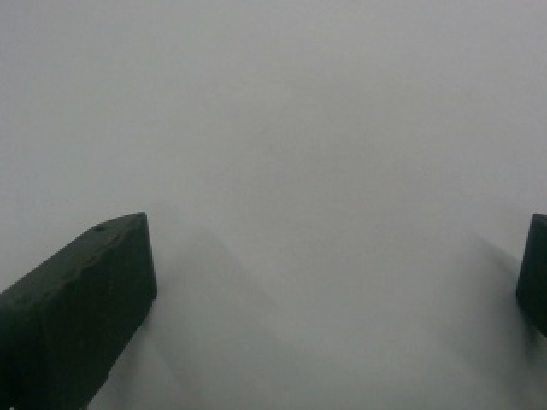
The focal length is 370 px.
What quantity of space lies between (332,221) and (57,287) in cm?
6.6

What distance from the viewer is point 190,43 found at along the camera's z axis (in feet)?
0.45

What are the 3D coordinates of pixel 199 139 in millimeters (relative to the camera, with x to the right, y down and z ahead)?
(-23, -20, 117)

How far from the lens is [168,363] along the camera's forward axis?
88mm

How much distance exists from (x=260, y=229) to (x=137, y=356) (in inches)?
1.67

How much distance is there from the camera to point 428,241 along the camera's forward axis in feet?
0.32

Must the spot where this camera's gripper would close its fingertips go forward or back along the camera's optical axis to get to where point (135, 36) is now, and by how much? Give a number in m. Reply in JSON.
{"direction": "forward", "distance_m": 0.029}

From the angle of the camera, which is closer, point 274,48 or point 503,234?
point 503,234

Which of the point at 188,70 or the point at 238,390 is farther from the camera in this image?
the point at 188,70

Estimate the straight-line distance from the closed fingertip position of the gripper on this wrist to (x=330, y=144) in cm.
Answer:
2.5

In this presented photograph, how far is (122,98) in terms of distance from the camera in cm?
12.7

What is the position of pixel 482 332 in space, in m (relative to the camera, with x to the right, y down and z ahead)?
(0.051, 0.031, 0.086)

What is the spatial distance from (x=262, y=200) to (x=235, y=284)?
0.081 ft

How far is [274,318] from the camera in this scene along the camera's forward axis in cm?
9.1

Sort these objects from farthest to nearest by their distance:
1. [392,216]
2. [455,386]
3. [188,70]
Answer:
[188,70] → [392,216] → [455,386]

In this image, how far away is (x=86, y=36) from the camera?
14.2 cm

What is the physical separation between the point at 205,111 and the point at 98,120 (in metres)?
0.03

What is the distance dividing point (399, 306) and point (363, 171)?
4.0cm

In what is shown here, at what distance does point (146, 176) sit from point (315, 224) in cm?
5.2

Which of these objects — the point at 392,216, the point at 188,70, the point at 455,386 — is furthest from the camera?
the point at 188,70

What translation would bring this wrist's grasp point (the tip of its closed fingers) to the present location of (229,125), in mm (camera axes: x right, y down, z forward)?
(-31, -31, 7)

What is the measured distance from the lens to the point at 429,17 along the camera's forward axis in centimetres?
13.6

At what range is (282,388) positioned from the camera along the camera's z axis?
8.4 centimetres

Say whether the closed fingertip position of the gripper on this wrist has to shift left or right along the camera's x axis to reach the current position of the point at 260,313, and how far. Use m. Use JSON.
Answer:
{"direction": "left", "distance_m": 0.021}

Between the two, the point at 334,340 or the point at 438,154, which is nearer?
the point at 334,340

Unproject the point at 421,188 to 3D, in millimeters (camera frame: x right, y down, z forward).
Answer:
(43, -5, 104)

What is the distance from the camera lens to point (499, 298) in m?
0.09
